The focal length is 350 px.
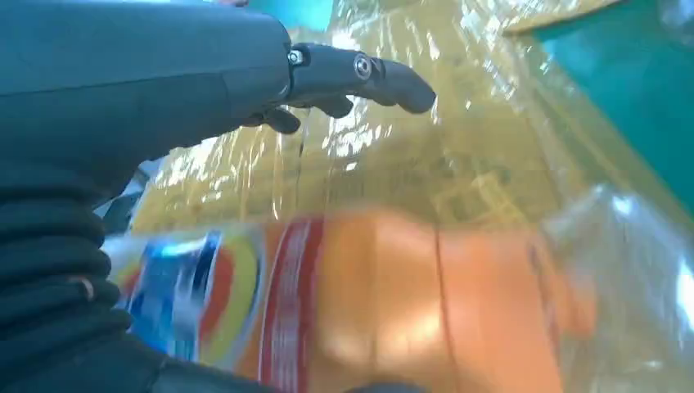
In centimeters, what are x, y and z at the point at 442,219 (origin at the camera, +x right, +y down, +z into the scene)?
(4.7, 1.1, 18.4)

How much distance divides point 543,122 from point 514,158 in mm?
35

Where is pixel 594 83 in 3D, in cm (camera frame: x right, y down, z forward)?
(15.1, -7.1, 21.7)

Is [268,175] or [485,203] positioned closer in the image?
[485,203]

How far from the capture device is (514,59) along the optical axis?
0.822ft

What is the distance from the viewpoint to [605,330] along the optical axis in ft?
0.427

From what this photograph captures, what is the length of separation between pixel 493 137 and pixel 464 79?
0.221 ft

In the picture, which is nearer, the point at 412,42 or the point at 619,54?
the point at 619,54

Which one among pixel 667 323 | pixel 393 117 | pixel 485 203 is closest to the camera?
pixel 667 323

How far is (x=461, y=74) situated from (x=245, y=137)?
0.180 m

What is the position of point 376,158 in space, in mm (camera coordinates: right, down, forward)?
(16, -26, 232)

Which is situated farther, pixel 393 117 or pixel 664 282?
pixel 393 117

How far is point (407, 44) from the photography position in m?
0.312

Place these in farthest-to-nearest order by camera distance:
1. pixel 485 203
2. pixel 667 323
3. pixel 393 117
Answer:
pixel 393 117, pixel 485 203, pixel 667 323

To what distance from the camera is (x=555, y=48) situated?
9.85 inches

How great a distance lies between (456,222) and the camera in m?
0.180

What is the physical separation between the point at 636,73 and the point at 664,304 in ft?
0.501

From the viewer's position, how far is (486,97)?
23.3cm

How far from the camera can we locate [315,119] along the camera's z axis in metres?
0.284

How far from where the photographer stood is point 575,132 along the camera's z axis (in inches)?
7.69

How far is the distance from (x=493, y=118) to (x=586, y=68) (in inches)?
2.97

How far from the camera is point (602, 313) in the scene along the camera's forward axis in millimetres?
134

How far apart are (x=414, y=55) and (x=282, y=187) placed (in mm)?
160
